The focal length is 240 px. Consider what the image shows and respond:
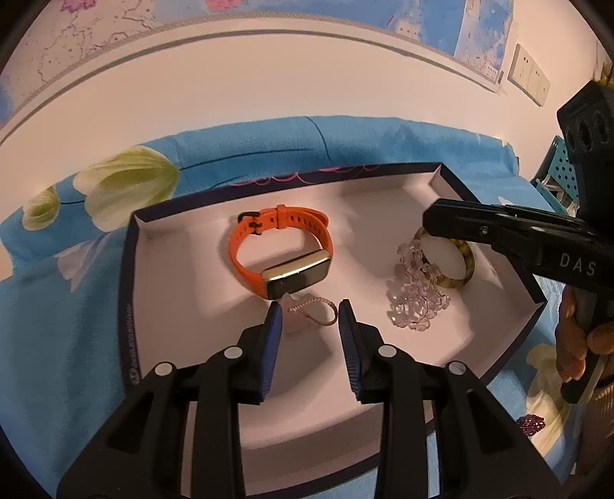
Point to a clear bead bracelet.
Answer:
[418,296]

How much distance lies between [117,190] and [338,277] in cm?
22.1

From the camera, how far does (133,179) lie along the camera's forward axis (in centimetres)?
17.3

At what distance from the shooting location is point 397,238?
0.593 feet

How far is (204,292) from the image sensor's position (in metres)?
0.137

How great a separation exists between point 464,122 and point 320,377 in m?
0.410

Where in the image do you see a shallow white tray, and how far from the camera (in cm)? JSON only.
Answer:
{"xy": [131, 269], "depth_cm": 12.0}

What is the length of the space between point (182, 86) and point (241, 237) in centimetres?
15.0

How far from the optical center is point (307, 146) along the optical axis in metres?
0.220

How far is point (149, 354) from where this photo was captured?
102mm

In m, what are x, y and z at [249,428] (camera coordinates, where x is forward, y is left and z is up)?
(0.094, 0.031, -0.094)

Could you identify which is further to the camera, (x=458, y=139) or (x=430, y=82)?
(x=458, y=139)

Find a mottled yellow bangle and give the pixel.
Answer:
(470,269)

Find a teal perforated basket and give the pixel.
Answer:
[557,177]

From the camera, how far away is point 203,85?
6.24 inches

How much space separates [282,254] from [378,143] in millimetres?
179

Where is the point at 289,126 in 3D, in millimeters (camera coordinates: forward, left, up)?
(210, 19, 118)

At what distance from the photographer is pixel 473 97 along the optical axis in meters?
0.249

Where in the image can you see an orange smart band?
(280, 250)

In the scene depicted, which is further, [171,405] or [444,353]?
[444,353]

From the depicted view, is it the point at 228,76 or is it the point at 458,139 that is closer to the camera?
the point at 228,76

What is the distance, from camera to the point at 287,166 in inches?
8.85

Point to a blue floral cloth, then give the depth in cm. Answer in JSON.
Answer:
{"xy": [250, 146], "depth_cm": 20.3}
